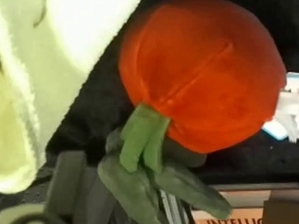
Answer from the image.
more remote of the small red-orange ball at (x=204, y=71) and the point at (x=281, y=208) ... the point at (x=281, y=208)
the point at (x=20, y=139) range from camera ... 23.3 cm
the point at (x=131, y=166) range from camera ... 28.8 cm
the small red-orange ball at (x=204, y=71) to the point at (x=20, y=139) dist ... 8.7 cm
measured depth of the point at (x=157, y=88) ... 26.0 cm
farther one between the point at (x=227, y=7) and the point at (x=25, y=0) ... the point at (x=227, y=7)
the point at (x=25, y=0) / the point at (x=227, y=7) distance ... 10.2 cm
